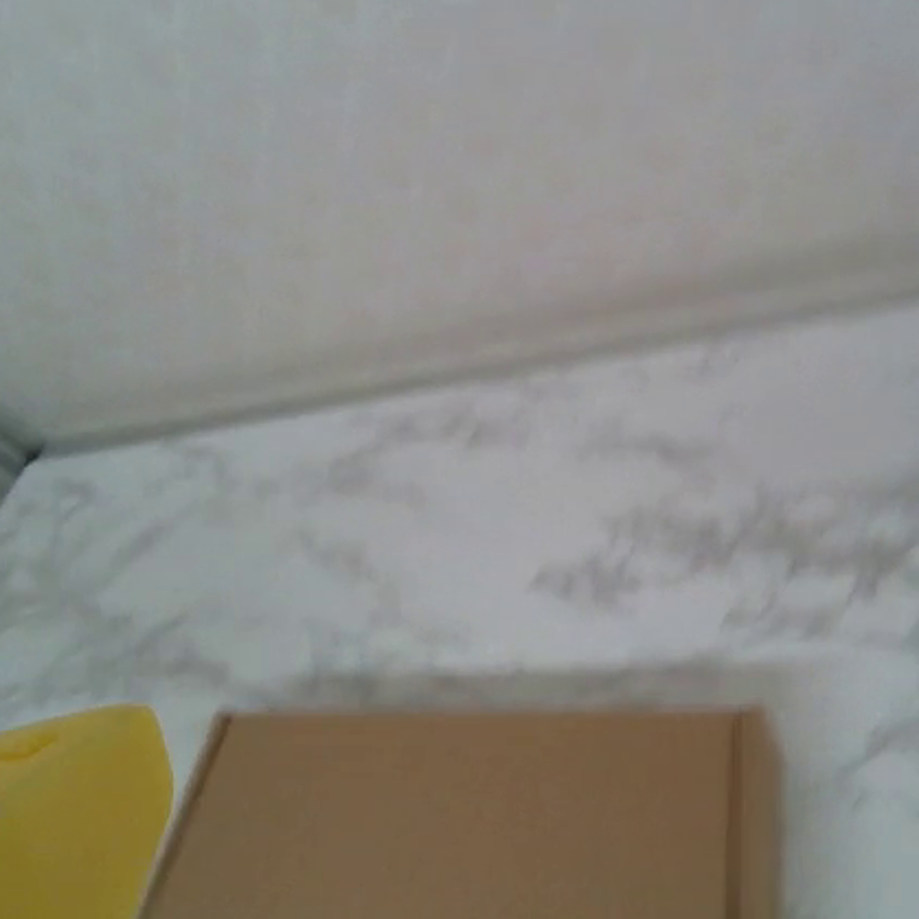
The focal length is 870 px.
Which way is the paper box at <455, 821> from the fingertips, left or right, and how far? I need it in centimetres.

5.8 to the left

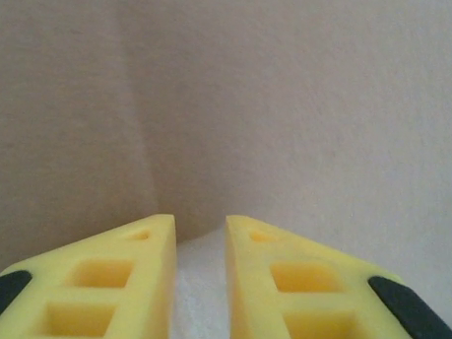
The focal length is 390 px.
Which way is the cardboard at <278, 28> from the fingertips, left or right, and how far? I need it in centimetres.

2.0 to the right

